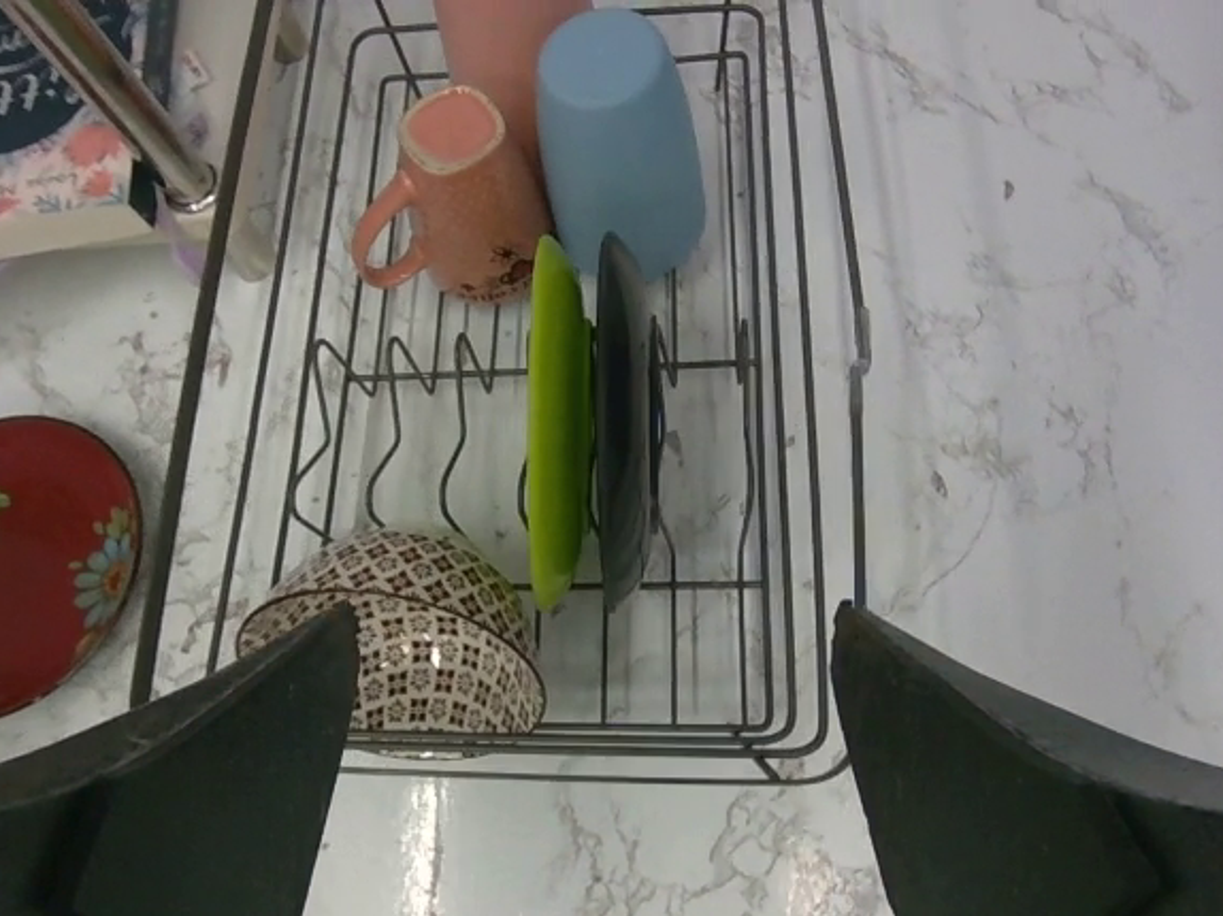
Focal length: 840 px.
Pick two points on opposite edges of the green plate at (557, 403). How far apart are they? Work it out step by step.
Real size ~ 13.2 cm
Opposite edges: (556, 604), (562, 250)
Size in the image = sqrt((562 - 556)**2 + (604 - 250)**2) = 354 px
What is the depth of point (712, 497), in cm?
40.6
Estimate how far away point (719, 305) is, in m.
0.437
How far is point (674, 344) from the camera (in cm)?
43.0
